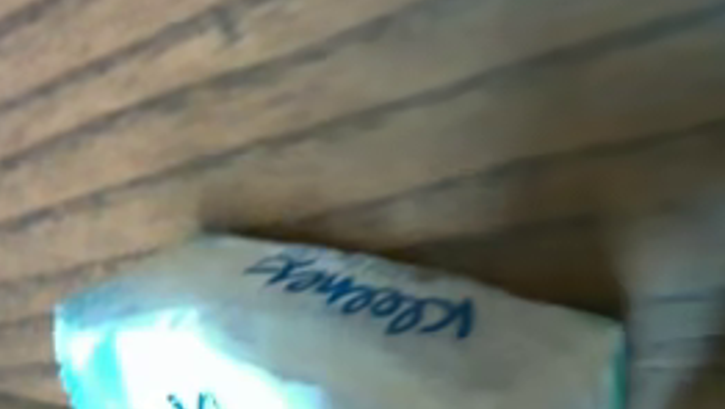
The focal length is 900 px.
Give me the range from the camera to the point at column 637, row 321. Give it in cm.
8.6
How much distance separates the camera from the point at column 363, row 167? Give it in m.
0.095
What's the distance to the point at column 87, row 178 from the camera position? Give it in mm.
117
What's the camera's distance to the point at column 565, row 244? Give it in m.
0.086
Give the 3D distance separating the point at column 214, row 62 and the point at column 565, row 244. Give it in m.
0.041
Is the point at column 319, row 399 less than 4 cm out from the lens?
no
